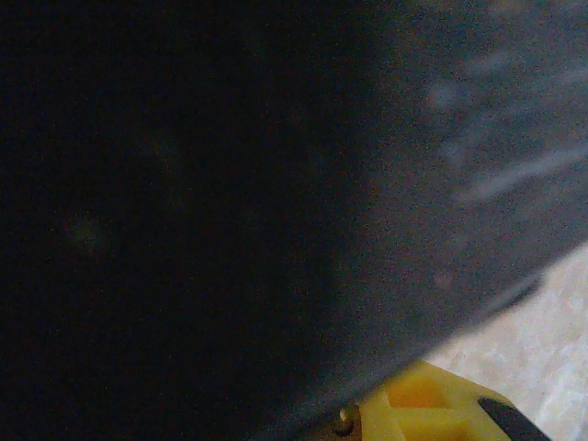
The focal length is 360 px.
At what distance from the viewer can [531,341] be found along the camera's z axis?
0.664 feet

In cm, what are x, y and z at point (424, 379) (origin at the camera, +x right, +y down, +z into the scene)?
(2.7, 3.1, 7.1)

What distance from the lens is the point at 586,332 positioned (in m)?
0.241

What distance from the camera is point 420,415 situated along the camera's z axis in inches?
2.31

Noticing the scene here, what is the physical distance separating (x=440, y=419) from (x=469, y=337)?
0.128 metres

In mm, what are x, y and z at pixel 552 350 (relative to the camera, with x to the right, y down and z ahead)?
(162, 78, 218)

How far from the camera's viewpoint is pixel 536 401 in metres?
0.215

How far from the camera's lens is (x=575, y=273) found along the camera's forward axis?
221 mm

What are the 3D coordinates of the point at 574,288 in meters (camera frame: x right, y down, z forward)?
(0.179, 0.040, 0.223)

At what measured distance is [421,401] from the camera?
7.1 centimetres

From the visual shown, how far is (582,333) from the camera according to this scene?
239 millimetres

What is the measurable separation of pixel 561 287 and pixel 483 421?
0.206 meters

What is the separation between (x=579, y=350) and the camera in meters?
0.239

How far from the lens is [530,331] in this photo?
0.200 meters
